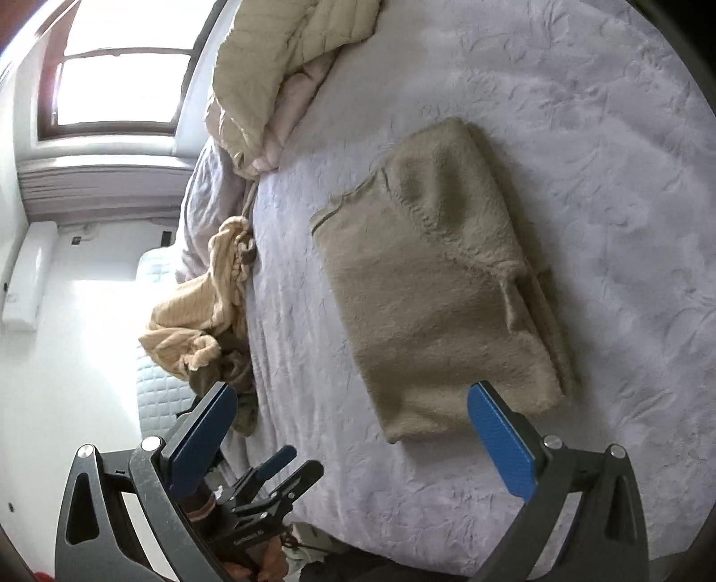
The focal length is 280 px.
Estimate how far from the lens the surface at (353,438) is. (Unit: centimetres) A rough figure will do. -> 34 centimetres.
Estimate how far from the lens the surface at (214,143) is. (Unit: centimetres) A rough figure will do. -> 67 centimetres.
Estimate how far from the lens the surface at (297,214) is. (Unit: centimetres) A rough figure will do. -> 46 centimetres.
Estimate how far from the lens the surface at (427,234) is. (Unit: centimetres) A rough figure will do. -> 21 centimetres.
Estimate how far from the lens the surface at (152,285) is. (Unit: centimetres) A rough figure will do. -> 140 centimetres.
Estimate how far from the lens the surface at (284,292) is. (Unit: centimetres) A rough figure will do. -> 53 centimetres.
